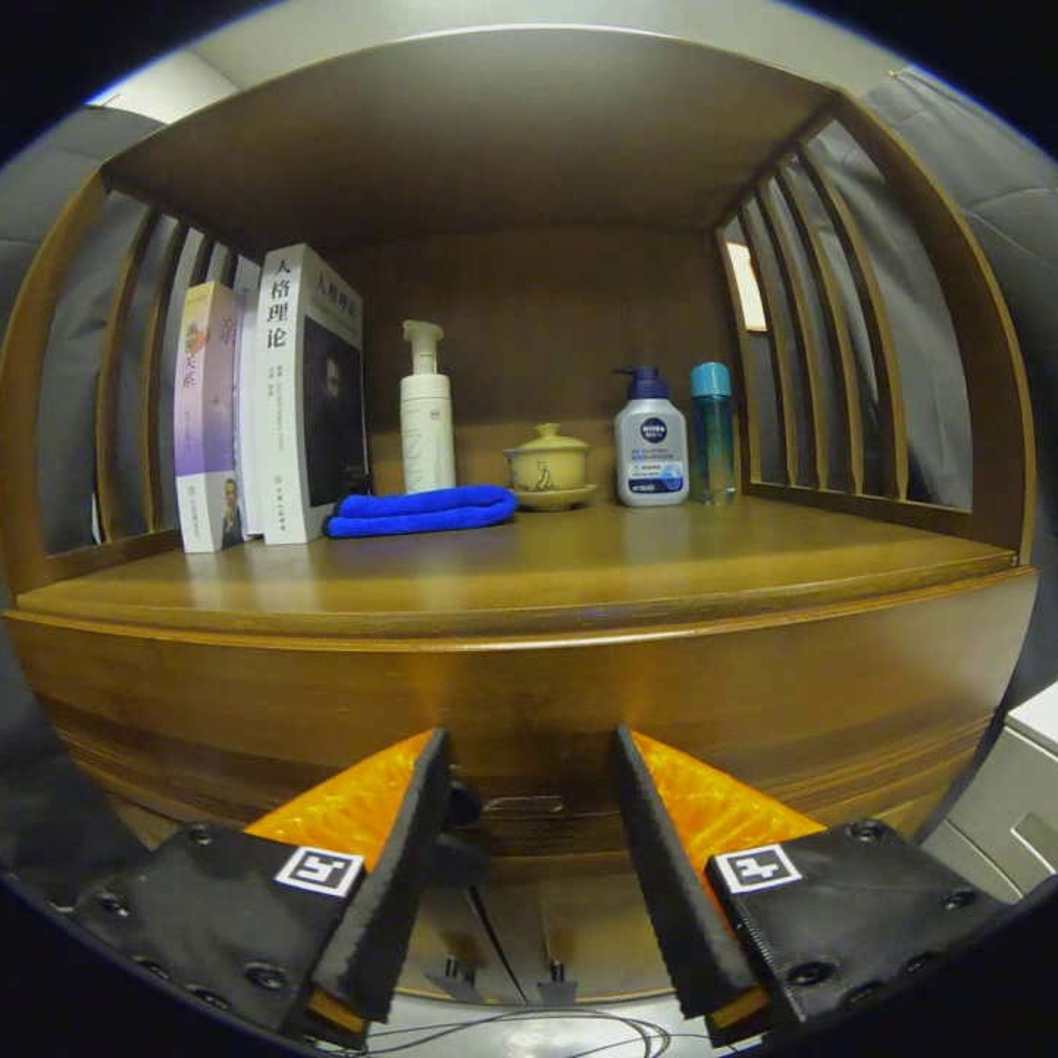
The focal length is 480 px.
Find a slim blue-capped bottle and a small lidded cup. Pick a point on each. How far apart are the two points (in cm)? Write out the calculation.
Slim blue-capped bottle: at (711, 434), depth ≈ 38.4 cm
Small lidded cup: at (548, 463), depth ≈ 38.3 cm
Difference in the image plane ≈ 14.4 cm
Depth difference = 38.4 − 38.3 = 0.1 cm
Total distance = √(difference in the image plane² + depth difference²) = √(14.4² + 0.1²) = 14.4 cm
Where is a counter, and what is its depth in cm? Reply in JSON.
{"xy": [614, 566], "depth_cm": 19.6}
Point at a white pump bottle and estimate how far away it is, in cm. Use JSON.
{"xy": [426, 412], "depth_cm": 36.4}
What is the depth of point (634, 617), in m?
0.146
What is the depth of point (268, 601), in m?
0.165
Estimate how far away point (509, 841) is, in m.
0.141
